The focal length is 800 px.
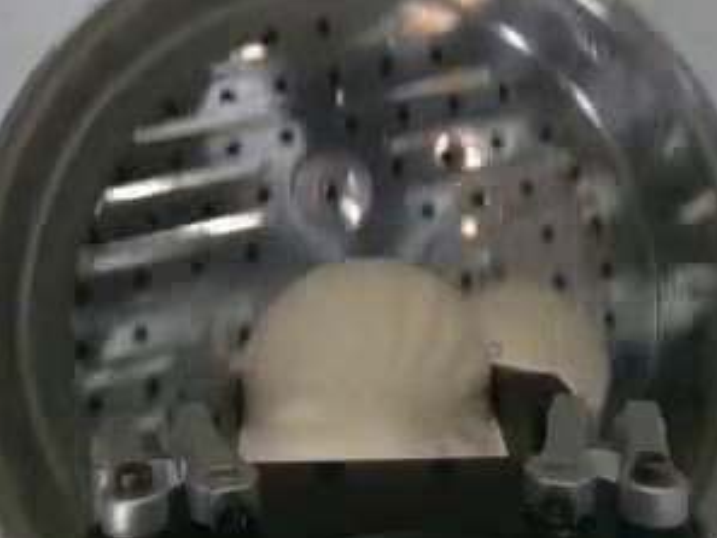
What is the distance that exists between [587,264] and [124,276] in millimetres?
208

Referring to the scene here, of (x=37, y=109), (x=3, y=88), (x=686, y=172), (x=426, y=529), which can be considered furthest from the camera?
(x=3, y=88)

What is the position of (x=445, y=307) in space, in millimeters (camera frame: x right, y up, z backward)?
(26, -11, -239)

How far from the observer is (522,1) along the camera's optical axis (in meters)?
0.323

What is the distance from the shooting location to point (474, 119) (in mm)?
367

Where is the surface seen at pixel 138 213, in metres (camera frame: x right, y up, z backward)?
(-0.096, 0.025, -0.346)

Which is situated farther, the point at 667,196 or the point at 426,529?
the point at 667,196

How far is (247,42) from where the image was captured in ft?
1.148

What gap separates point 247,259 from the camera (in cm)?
35.2

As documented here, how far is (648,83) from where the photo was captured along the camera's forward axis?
0.314 m

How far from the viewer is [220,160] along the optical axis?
352 mm

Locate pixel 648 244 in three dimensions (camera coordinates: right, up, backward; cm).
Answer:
(13.0, 1.1, -35.8)

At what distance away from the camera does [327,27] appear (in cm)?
35.7

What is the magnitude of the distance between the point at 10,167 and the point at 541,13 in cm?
21.6

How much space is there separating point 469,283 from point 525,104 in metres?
0.088

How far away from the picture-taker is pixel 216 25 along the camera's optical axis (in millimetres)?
333

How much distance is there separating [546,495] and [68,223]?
0.247m

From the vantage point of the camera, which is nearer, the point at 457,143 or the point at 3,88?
the point at 457,143

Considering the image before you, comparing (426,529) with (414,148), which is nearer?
(426,529)

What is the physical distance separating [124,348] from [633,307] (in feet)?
0.747

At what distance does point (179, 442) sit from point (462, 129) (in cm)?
23.4

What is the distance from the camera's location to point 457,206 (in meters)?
0.364

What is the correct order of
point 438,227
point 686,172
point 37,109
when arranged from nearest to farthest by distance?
1. point 37,109
2. point 686,172
3. point 438,227
